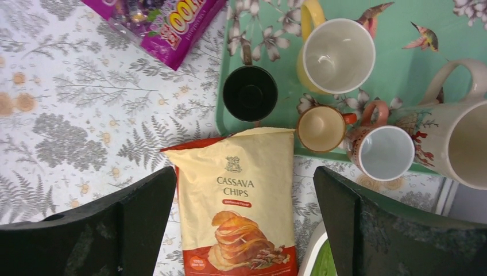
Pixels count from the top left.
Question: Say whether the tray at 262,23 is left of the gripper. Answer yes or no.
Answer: no

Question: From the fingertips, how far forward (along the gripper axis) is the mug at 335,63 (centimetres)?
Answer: 23.5 cm

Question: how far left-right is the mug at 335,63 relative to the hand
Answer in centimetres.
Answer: right by 13.1 cm

